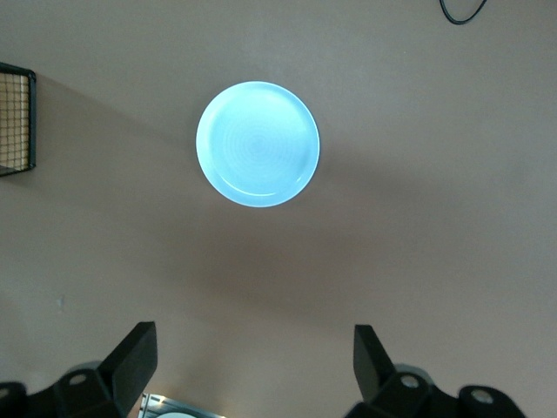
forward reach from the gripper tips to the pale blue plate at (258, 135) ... 0.36 m.
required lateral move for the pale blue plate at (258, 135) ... Left.
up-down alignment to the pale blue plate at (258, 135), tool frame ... 0.13 m up.
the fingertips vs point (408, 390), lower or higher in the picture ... Higher.
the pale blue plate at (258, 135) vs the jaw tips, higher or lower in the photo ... Higher.
